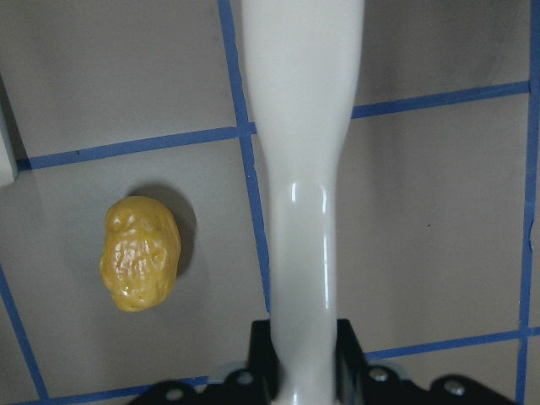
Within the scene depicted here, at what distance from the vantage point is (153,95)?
312 mm

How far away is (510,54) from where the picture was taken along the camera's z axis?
0.314 m

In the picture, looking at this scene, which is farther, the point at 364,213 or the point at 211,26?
the point at 364,213

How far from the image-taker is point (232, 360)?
386mm

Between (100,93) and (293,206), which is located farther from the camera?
(100,93)

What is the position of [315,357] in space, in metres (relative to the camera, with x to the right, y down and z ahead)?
(0.015, 0.050, 0.128)

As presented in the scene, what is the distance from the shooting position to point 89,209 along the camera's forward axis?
0.337 m

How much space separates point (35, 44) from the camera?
29.8cm

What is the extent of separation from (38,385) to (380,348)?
0.341 metres

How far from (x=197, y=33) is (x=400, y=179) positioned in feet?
0.673

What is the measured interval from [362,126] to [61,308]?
31.7 cm

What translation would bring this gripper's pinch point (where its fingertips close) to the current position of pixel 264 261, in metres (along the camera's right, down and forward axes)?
(-0.018, -0.006, 0.196)

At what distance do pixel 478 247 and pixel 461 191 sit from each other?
0.058 meters

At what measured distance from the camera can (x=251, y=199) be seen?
0.340 metres

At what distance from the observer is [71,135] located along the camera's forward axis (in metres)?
0.319

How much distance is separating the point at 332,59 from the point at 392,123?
0.735ft

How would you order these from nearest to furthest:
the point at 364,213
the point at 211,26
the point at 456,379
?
1. the point at 456,379
2. the point at 211,26
3. the point at 364,213

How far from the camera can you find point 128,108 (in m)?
0.314

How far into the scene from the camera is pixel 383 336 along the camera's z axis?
1.260 feet

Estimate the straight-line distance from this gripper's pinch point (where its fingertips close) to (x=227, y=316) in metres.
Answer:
0.224

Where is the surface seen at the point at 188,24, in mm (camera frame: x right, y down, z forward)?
(-63, -137, 298)

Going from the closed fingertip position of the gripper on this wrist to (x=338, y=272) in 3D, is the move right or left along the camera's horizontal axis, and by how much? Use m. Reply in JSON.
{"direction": "right", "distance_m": 0.050}

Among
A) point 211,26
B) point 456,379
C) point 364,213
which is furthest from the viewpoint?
point 364,213

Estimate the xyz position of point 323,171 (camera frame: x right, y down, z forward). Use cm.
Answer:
(1.7, -1.0, 12.5)

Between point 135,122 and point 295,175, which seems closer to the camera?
point 295,175

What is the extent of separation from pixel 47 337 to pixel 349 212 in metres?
0.307

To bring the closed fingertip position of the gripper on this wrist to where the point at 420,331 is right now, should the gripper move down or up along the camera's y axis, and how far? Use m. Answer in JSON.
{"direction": "down", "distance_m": 0.067}
